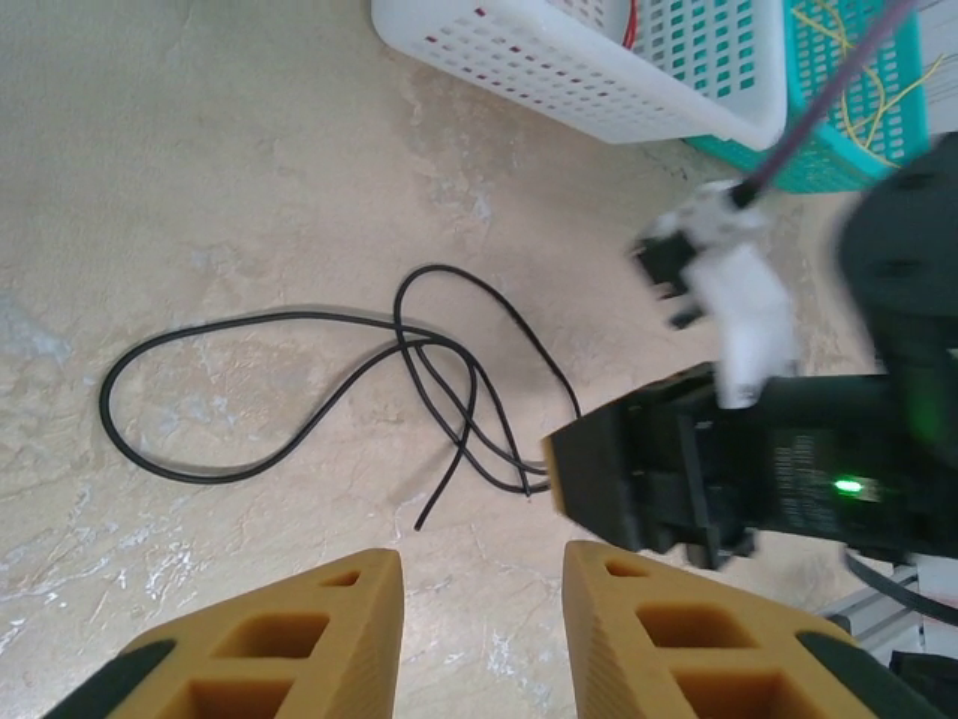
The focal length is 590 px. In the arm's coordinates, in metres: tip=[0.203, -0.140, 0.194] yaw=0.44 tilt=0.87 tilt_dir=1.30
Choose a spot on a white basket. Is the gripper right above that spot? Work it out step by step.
White basket: pixel (481, 36)
Going straight down, the gripper lands at: (202, 495)
Offset right in the image ≈ 0.089 m
Offset up in the image ≈ 0.207 m
Image right, in the arm's axes = (cos(yaw), sin(yaw)) = (cos(0.44), sin(0.44)) = (0.905, 0.426)
Image up, in the arm's axes = (-sin(yaw), cos(yaw)) = (-0.426, 0.905)
Move = offset right · image right + offset up · image up = 0.089 · (0.905, 0.426) + 0.207 · (-0.426, 0.905) = (-0.008, 0.225) m
Goal = tip + move = (0.203, -0.140) + (-0.008, 0.225) = (0.195, 0.085) m
Length of the move = √((-0.008)² + 0.225²) = 0.225 m
Lined up (within 0.02 m)? 0.225 ≥ 0.02, so no
